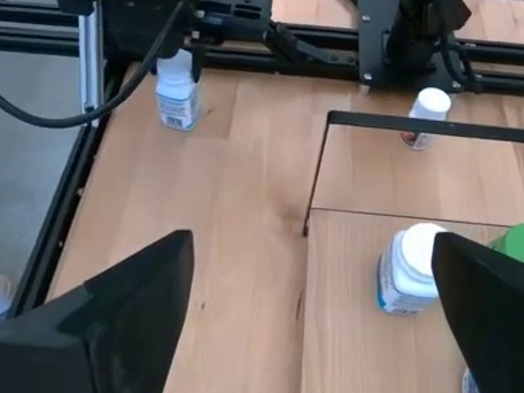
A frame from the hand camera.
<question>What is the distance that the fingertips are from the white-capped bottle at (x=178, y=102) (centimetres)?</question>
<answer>The gap is 38.5 centimetres.</answer>
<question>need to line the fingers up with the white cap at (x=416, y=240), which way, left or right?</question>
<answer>For the white cap at (x=416, y=240), it's right.</answer>
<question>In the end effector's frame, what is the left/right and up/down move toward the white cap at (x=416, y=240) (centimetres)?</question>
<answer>Move the gripper 9.1 centimetres right and 8.7 centimetres down.</answer>
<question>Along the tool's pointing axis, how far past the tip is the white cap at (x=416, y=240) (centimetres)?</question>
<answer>The white cap at (x=416, y=240) is 17.3 centimetres ahead.</answer>
